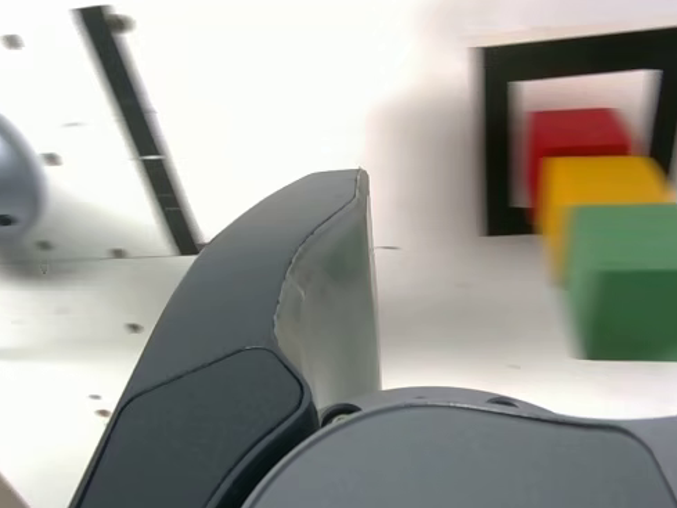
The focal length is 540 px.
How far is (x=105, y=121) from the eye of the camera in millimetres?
296

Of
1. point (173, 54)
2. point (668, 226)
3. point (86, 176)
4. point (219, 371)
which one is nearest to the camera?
point (219, 371)

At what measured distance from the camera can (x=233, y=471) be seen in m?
0.063

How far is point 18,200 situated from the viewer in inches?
12.66

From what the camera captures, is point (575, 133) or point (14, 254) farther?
point (14, 254)

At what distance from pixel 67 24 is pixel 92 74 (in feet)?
0.084

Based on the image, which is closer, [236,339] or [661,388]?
[236,339]

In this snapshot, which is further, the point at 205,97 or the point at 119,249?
the point at 119,249

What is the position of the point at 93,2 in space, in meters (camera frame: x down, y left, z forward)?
(-0.121, 0.118, 0.257)

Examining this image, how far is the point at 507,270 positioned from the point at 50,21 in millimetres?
277

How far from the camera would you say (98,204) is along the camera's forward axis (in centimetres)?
33.1

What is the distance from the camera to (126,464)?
6.6 centimetres

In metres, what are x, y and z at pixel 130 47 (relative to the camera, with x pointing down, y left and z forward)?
(-0.103, 0.104, 0.268)

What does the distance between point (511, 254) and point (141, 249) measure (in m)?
0.228

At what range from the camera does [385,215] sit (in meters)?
0.304

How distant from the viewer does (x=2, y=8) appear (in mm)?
266

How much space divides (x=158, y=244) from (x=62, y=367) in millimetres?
168

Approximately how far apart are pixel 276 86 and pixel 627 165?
16.6 cm

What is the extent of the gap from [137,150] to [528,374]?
0.284 metres

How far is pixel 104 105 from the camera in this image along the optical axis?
29.0 centimetres

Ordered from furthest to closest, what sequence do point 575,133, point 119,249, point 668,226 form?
1. point 119,249
2. point 575,133
3. point 668,226

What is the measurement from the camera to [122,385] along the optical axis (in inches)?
17.27

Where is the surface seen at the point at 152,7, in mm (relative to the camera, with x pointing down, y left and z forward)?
(-118, 88, 254)
